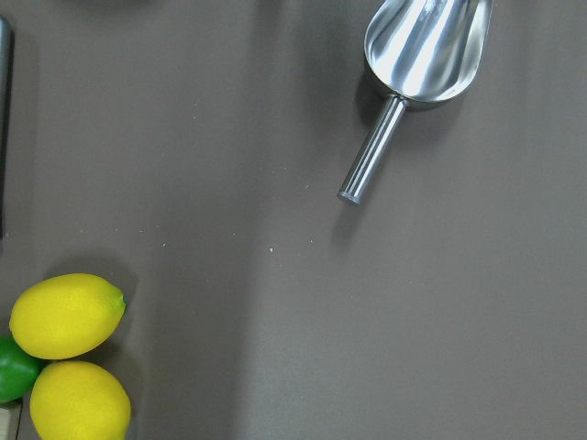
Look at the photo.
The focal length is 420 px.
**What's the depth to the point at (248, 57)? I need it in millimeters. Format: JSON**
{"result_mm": 390}

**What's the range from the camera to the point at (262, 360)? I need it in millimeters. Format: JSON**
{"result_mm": 380}

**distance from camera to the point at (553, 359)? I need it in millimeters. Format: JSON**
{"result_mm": 375}

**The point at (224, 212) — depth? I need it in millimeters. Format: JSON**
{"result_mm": 385}

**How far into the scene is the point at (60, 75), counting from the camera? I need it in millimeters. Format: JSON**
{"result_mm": 393}

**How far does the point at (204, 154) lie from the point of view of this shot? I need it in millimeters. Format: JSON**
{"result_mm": 387}

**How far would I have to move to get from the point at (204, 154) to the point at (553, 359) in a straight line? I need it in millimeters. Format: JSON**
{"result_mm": 363}

